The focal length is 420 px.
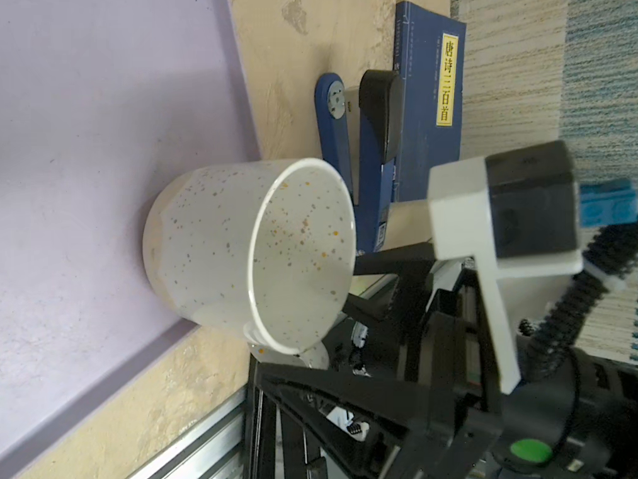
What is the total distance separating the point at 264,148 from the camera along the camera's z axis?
324 mm

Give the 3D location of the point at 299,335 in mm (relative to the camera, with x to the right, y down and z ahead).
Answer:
(-12, 48, 230)

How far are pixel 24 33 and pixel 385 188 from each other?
0.957 ft

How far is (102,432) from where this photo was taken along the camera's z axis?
21.8cm

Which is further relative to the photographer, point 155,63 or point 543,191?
point 155,63

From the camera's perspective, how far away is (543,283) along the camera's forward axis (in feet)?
0.660

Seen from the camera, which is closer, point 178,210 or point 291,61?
point 178,210

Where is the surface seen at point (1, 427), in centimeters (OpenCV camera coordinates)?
(-15.3, 8.6, 16.8)

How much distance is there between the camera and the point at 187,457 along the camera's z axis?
0.910ft

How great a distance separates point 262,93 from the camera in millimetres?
318

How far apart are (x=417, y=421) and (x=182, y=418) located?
0.158m

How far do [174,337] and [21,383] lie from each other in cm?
9.4

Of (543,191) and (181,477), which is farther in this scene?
(181,477)

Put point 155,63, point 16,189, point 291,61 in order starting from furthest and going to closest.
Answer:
point 291,61, point 155,63, point 16,189

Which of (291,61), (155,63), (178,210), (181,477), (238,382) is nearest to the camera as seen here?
(178,210)

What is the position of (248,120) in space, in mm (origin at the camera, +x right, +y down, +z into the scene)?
(-51, -76, 296)

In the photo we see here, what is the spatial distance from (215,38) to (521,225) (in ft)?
0.659

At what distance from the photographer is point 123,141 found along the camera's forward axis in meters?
0.221

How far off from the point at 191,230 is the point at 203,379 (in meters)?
0.129

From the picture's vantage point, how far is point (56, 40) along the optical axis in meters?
0.187

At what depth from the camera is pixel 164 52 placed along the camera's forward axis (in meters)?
0.241

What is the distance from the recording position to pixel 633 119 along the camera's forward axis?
0.586 meters

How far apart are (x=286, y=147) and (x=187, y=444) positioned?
0.736 ft
